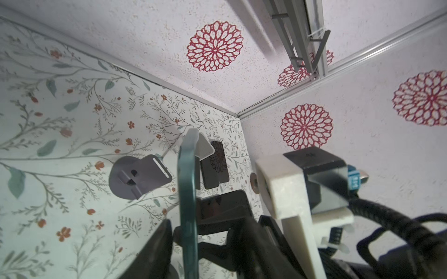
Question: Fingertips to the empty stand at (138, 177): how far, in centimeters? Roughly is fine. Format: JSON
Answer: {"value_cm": 23}

